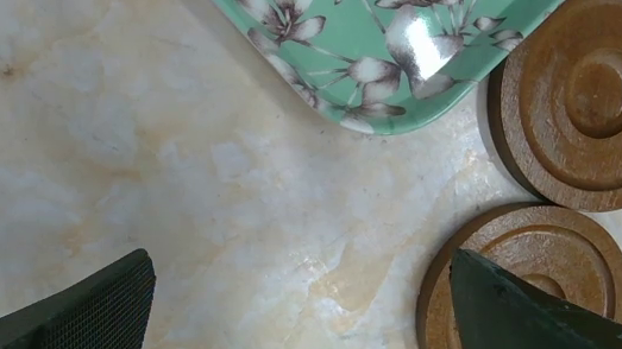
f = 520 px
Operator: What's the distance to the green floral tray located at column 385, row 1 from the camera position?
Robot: About 8.6 inches.
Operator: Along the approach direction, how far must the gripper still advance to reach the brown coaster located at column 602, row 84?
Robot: 4.4 inches along the approach axis.
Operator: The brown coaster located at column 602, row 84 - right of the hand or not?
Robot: yep
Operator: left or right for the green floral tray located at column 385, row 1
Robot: Right, that's it.
